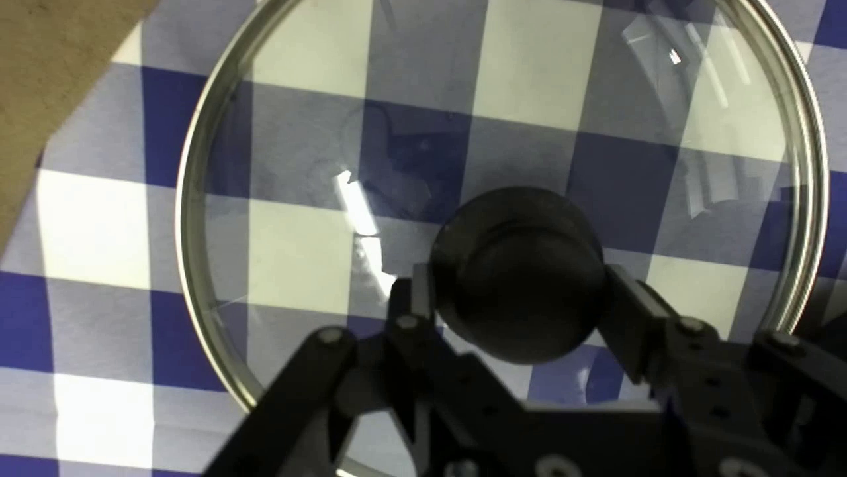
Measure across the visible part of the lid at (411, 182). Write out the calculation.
True size ≈ 24.8 cm
Edges: (177, 215), (820, 127)
Apparent size = √((820 − 177)² + (215 − 127)²) = 649 px
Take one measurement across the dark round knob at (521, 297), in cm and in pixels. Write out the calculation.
True size ≈ 5.9 cm
Edges: (507, 189), (530, 363)
Apparent size = √((530 − 507)² + (363 − 189)²) = 176 px
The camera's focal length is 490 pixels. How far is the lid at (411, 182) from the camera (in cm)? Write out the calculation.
Distance = focal length × true size ÷ apparent size = 490 × 24.8 ÷ 649 = 18.7 cm
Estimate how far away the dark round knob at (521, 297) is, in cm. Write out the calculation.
Distance = focal length × true size ÷ apparent size = 490 × 5.9 ÷ 176 = 16.4 cm
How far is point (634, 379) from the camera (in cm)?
13.9
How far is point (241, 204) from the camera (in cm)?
19.4
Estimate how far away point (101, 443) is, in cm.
22.2
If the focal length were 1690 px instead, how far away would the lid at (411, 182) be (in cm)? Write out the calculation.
Distance = focal length × true size ÷ apparent size = 1690 × 24.8 ÷ 649 = 64.6 cm
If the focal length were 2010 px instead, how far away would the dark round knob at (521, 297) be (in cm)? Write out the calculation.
Distance = focal length × true size ÷ apparent size = 2010 × 5.9 ÷ 176 = 67.4 cm
